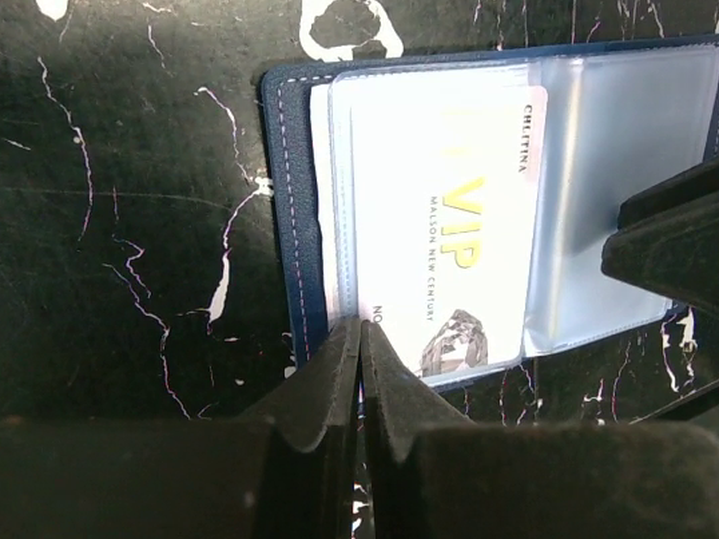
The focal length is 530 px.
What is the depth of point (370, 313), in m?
0.149
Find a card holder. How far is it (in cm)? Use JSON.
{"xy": [632, 117], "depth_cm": 15.9}
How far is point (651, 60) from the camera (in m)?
0.157
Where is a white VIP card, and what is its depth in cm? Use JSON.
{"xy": [445, 157], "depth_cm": 14.0}
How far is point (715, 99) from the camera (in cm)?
17.7
